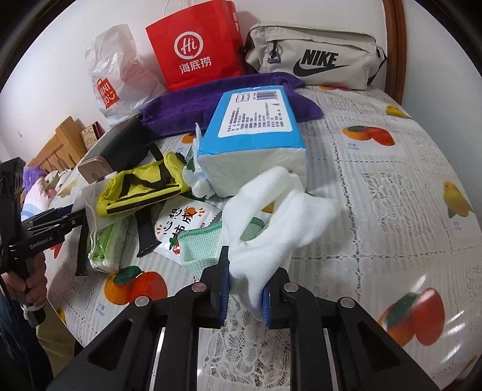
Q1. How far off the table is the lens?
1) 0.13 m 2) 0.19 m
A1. 1)

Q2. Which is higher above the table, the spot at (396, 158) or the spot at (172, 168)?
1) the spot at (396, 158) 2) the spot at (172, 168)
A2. 2)

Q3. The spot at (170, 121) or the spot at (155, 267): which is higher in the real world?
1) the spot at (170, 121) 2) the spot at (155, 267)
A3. 1)

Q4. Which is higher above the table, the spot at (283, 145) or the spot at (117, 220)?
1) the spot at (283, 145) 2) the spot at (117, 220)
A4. 1)

